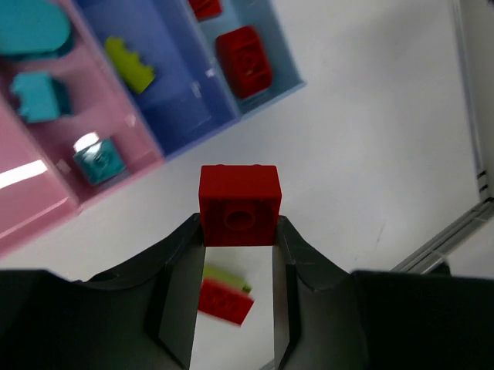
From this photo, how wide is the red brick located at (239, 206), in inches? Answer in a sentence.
To grasp the red brick located at (239, 206), the gripper must open about 1.3 in.
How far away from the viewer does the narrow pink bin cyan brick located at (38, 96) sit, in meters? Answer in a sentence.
The distance from the camera to the narrow pink bin cyan brick located at (38, 96) is 0.212 m.
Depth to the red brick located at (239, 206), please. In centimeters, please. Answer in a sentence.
The distance between the lens and the red brick located at (239, 206) is 12.0 cm.
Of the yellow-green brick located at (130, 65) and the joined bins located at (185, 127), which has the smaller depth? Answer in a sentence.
Measured from the camera, the closer of the yellow-green brick located at (130, 65) and the joined bins located at (185, 127) is the yellow-green brick.
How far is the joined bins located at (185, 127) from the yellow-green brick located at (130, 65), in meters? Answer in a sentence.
The actual distance between the joined bins located at (185, 127) and the yellow-green brick located at (130, 65) is close to 0.081 m.
